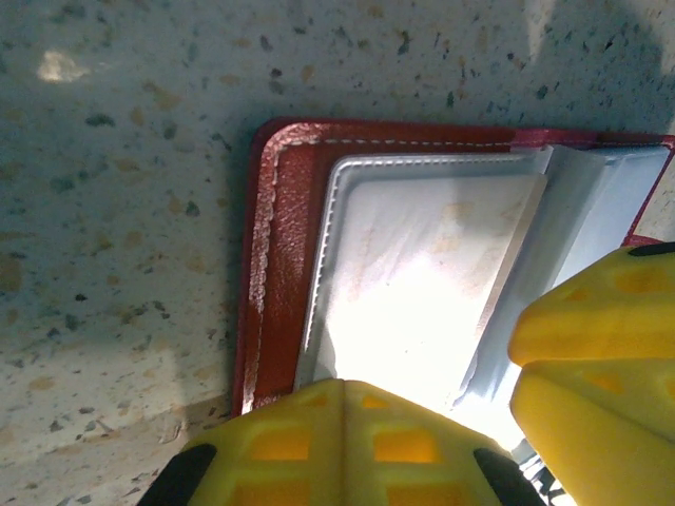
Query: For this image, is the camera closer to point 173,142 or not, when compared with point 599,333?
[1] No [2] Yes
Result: [2] Yes
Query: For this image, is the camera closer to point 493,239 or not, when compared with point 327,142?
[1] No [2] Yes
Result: [1] No
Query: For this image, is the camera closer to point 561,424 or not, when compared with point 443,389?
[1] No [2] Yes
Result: [2] Yes
